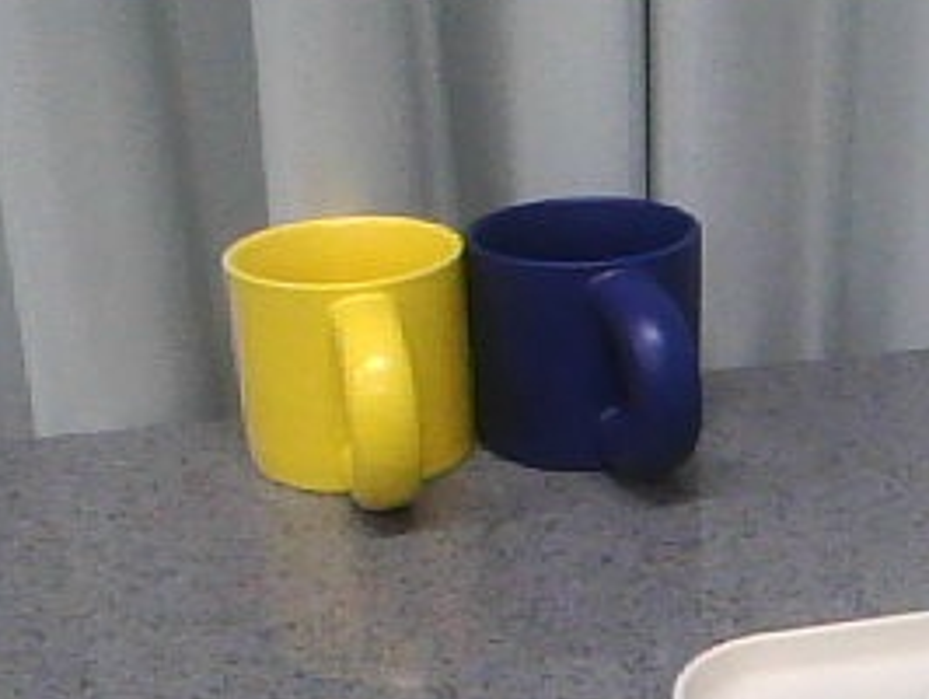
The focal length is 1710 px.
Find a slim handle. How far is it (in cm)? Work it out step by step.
Pixel: (371, 337)
Edge pixels: (367, 293), (391, 509)
Apparent span = sqrt((391 - 367)^2 + (509 - 293)^2) = 217 px
Real span ≈ 7.5 cm
Distance = focal length * real span / apparent span = 1710 * 7.5 / 217 = 59.1 cm
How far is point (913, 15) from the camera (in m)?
0.684
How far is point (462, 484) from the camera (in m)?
0.633
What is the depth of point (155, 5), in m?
0.653
